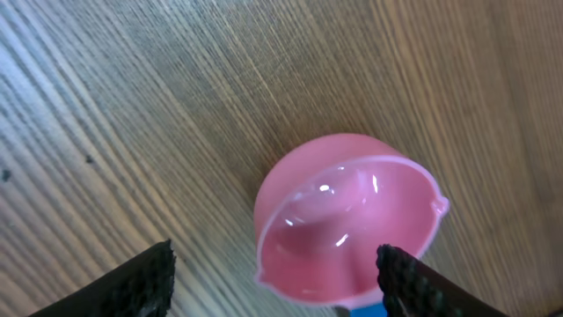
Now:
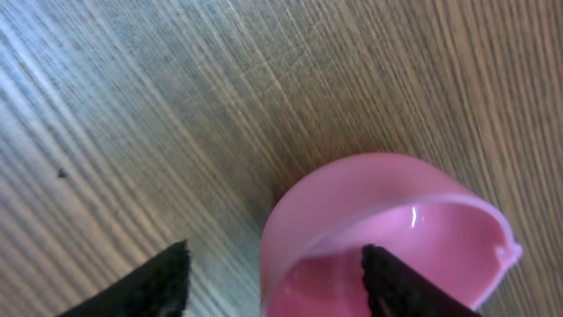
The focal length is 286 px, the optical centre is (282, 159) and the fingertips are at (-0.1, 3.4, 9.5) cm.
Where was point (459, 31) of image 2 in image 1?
[403, 43]
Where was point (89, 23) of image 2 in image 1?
[115, 37]
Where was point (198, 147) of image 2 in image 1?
[201, 135]
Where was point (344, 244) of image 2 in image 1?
[322, 212]
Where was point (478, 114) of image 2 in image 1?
[422, 105]
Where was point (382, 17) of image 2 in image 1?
[343, 32]
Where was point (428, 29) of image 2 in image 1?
[379, 41]
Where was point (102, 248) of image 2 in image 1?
[120, 224]
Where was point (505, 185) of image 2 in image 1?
[447, 162]
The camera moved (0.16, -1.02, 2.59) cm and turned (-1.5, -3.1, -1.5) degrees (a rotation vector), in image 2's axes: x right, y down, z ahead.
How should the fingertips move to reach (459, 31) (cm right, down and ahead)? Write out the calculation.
In image 1: (403, 43)
Lens distortion: small
With the camera's turn undone = (403, 43) rotated by (1.5, 3.1, 1.5) degrees = (426, 35)
Shift in x = 426 - 459 = -33 px
Pixels from centre = 426 - 282 = 144 px
Depth = (focal length × move right - pixels from centre × move ahead) / shift = (286 × 0.16 - 144 × 2.59) / (-33) = (45.76 - 372.96) / (-33) = -327.2 / (-33) = 9.9 cm
Right of the camera = (x - centre x) × depth / focal length = (459 - 282) × 9.9 / 286 = 6.1 cm
Down from the camera = (y - centre y) × depth / focal length = (31 - 159) × 9.9 / 286 = -4.4 cm
Offset = (right, down, depth) - fingertips = (6.1, -4.4, 9.9) - (-0.1, 3.4, 9.5) = (6.2, -7.8, 0.4) cm
Between the fingers? no
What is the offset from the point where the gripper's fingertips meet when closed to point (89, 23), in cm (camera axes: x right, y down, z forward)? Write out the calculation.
In image 1: (115, 37)
Lens distortion: small
With the camera's turn undone = (115, 37) rotated by (1.5, 3.1, 1.5) degrees = (137, 28)
Shift in x = 137 - 89 = 48 px
Pixels from centre = 137 - 282 = -145 px
Depth = (focal length × move right - pixels from centre × move ahead) / shift = (286 × 0.16 - (-145) × 2.59) / 48 = (45.76 - (-375.55)) / 48 = 421.31 / 48 = 8.8 cm
Right of the camera = (x - centre x) × depth / focal length = (89 - 282) × 8.8 / 286 = -5.9 cm
Down from the camera = (y - centre y) × depth / focal length = (23 - 159) × 8.8 / 286 = -4.2 cm
Offset = (right, down, depth) - fingertips = (-5.9, -4.2, 8.8) - (-0.1, 3.4, 9.5) = (-5.8, -7.6, -0.7) cm
Between the fingers? no
